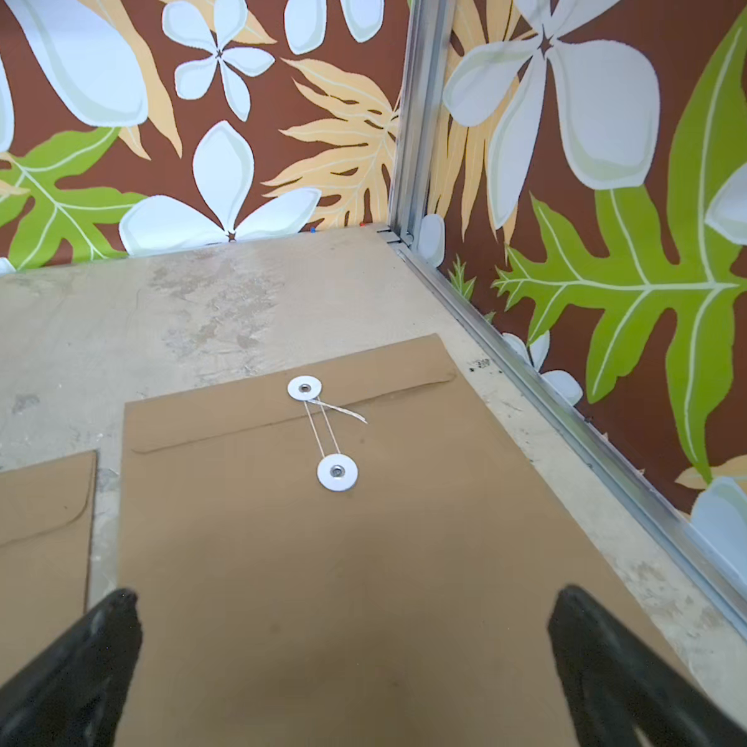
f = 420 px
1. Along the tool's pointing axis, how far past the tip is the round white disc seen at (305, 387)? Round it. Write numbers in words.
Twenty-one centimetres.
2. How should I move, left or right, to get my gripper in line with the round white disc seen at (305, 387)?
Left.
